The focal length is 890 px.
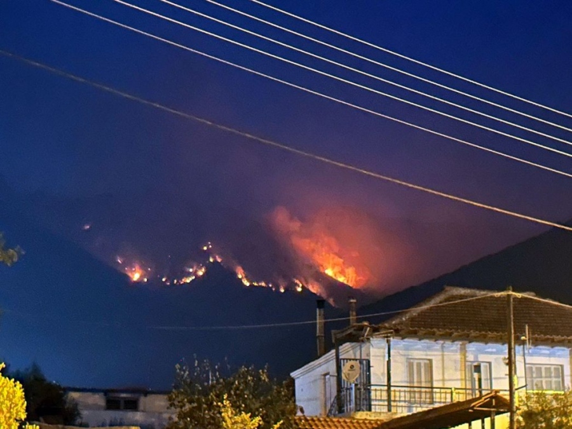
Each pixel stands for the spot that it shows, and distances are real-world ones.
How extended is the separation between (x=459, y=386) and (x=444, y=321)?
3.07 meters

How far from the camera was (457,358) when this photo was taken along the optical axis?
1310 inches

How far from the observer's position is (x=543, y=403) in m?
25.8

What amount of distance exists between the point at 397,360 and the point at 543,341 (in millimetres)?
6011

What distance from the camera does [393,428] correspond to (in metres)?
25.8

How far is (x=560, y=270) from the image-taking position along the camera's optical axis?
74938 mm

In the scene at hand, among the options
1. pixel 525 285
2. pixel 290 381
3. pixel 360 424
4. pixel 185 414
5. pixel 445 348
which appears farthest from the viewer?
pixel 525 285

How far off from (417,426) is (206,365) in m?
7.54

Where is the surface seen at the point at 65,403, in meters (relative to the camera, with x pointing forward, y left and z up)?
(44.44, 11.02, -9.45)

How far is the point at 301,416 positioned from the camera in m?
26.8

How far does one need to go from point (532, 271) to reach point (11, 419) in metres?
73.2

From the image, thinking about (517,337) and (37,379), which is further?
(37,379)

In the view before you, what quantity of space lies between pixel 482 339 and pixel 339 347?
532cm

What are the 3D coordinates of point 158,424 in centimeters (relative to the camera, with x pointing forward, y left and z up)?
(4394, 631, -1038)

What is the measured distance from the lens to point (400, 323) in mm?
33094

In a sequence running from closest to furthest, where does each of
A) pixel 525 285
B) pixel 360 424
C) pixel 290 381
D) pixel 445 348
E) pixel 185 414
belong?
pixel 185 414 < pixel 360 424 < pixel 445 348 < pixel 290 381 < pixel 525 285

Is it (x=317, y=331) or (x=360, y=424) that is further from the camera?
(x=317, y=331)

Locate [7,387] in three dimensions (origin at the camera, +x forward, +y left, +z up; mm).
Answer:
(10977, 3446, -2137)

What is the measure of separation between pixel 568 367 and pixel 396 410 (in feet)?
26.2

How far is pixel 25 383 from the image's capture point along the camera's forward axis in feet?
147

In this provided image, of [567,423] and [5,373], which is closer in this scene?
[567,423]

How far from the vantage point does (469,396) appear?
32594mm

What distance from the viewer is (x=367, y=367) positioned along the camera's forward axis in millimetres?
32000
